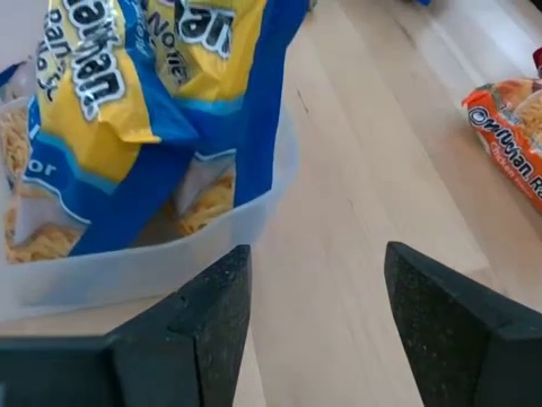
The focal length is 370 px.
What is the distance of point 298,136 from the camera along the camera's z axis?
236 millimetres

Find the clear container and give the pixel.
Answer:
(137, 266)

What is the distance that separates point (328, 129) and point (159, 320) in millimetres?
200

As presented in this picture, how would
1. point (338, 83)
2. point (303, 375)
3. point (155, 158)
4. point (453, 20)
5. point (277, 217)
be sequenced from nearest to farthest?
point (155, 158), point (303, 375), point (277, 217), point (338, 83), point (453, 20)

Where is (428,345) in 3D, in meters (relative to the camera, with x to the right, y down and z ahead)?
(0.035, 0.032, 0.081)

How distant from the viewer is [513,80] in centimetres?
24.0

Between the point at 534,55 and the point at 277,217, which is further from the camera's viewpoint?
the point at 534,55

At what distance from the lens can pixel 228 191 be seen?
0.428ft

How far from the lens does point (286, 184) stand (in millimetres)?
204

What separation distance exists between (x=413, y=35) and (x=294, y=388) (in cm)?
31.0

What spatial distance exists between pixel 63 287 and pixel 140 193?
0.055m

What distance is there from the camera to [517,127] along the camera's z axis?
0.749ft

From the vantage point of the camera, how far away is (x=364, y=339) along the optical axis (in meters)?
0.168

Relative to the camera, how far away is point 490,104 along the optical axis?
0.242 meters

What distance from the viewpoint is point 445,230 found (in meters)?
0.209

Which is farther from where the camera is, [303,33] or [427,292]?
[303,33]

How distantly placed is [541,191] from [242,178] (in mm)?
191

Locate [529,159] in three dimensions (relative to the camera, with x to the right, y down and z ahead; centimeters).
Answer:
(15.7, -2.6, 21.8)
